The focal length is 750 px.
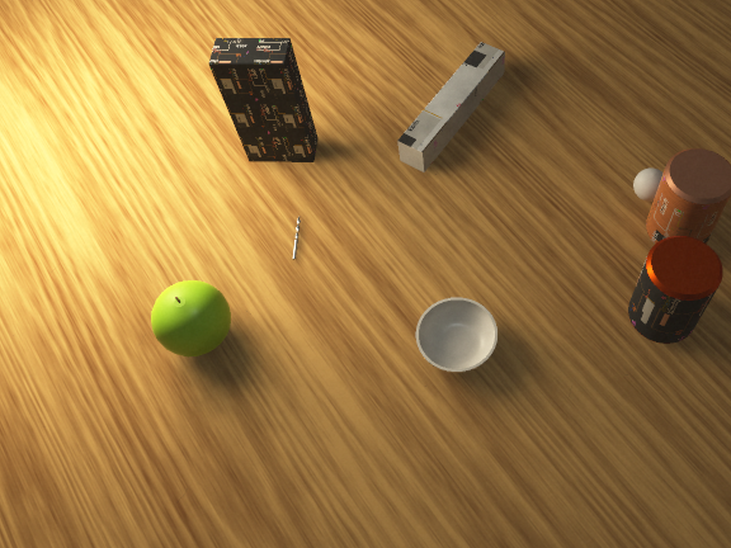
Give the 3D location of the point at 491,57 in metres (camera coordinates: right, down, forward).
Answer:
(0.166, -0.285, 0.980)

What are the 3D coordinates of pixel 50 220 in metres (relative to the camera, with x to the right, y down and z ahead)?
(-0.397, -0.068, 0.987)

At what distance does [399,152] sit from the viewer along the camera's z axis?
972 mm

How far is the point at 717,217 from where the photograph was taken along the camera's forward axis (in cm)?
78.8

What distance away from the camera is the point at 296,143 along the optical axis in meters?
0.952

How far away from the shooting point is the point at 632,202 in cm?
89.1

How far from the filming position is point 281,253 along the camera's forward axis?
91.8 cm

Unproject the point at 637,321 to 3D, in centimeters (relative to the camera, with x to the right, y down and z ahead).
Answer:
(29.4, 5.1, 79.1)

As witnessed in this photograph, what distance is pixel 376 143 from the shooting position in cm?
98.4

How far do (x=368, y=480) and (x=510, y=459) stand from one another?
14.6 cm

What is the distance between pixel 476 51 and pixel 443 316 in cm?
38.0

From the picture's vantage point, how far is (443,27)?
107.6cm

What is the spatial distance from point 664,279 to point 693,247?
0.161ft

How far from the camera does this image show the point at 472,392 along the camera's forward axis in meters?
0.799

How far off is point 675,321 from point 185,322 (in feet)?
1.662

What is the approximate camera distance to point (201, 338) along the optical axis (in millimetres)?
811

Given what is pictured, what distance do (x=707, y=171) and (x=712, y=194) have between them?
30mm

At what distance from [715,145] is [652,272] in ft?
0.982
